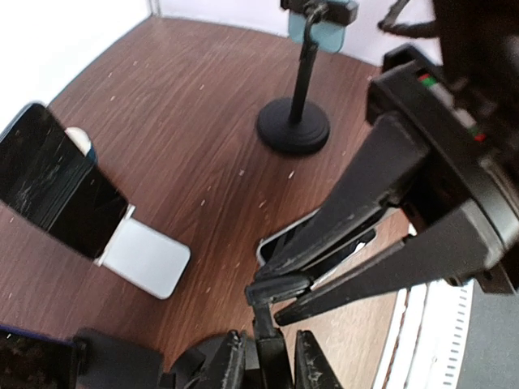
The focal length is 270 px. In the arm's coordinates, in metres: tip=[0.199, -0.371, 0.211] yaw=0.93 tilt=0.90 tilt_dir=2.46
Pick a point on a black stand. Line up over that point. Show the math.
Black stand: at (293, 126)
Spot straight below the gripper: (269, 344)
Gap right in the image: about 0.044 m
Gap up in the image: about 0.287 m
Image right, in the arm's axes = (cos(yaw), sin(yaw)) = (cos(0.93), sin(0.93)) = (0.598, 0.802)
Image up, in the arm's axes = (-sin(yaw), cos(yaw)) = (-0.802, 0.598)
Move = gap right * image right + gap up * image up = 0.044 * (0.598, 0.802) + 0.287 * (-0.802, 0.598) = (-0.204, 0.207) m
New position = tip + move = (0.199, -0.371) + (-0.204, 0.207) = (-0.005, -0.164) m
Distance to move = sqrt((-0.204)^2 + 0.207^2) = 0.291 m
Lined up before moving (within 0.02 m)? 0.291 >= 0.02, so no
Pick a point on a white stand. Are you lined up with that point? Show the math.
White stand: at (150, 259)
Spot straight below the gripper: (269, 344)
Gap right in the image: about -0.131 m
Gap up in the image: about 0.080 m
Image right, in the arm's axes = (cos(yaw), sin(yaw)) = (cos(0.93), sin(0.93)) = (0.598, 0.802)
Image up, in the arm's axes = (-sin(yaw), cos(yaw)) = (-0.802, 0.598)
Move = gap right * image right + gap up * image up = -0.131 * (0.598, 0.802) + 0.080 * (-0.802, 0.598) = (-0.142, -0.057) m
New position = tip + move = (0.199, -0.371) + (-0.142, -0.057) = (0.057, -0.428) m
Distance to move = sqrt((-0.142)^2 + (-0.057)^2) = 0.153 m
Lined up (within 0.02 m)? 0.153 >= 0.02, so no
